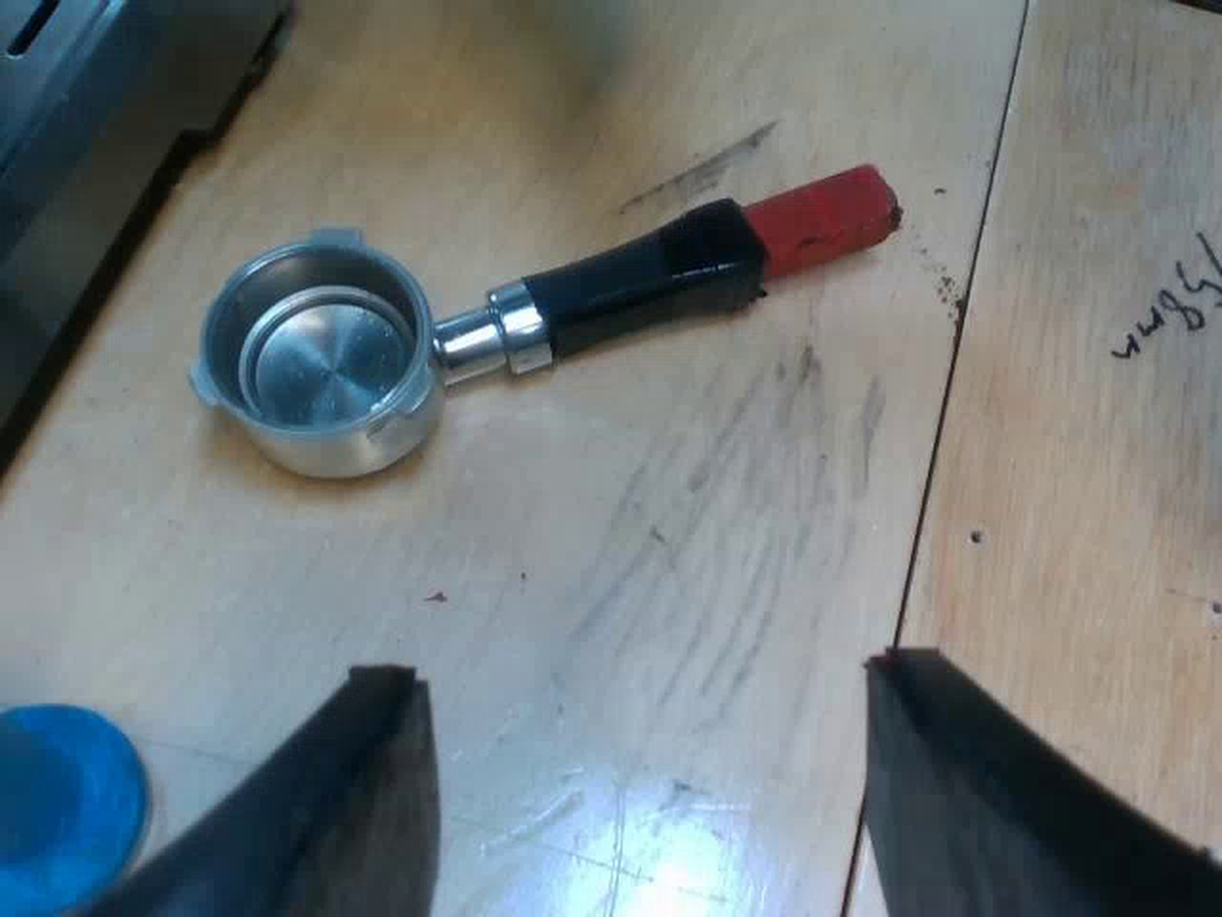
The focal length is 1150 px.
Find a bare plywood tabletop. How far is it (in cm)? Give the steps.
Position in the image: (726, 574)
Endpoints: (97, 329), (916, 497)
Size in pixels = √((916 - 97)² + (497 - 329)²) = 836 px
Real size ≈ 24.4 cm
Depth = focal length × real size / size in pixels = 1150 × 24.4 / 836 = 33.6 cm
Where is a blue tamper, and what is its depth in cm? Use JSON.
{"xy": [58, 803], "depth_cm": 25.6}
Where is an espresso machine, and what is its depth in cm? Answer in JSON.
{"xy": [77, 96], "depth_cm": 31.0}
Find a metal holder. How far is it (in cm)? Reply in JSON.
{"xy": [535, 316], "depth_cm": 32.7}
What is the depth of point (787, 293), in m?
0.366
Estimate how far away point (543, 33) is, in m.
0.408
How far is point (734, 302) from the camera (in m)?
0.352
